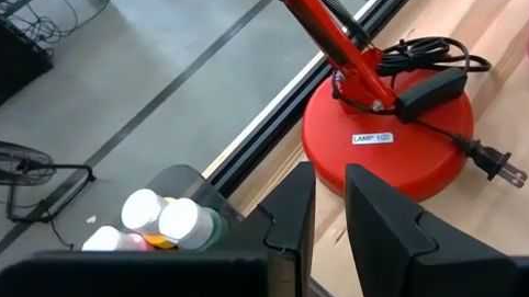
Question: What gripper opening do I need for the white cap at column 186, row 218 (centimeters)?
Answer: 3.5 cm.

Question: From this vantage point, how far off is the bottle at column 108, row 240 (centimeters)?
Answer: 22.5 cm.

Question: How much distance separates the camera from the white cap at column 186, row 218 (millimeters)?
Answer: 218 mm.

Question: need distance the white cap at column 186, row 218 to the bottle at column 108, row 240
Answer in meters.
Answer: 0.056 m.

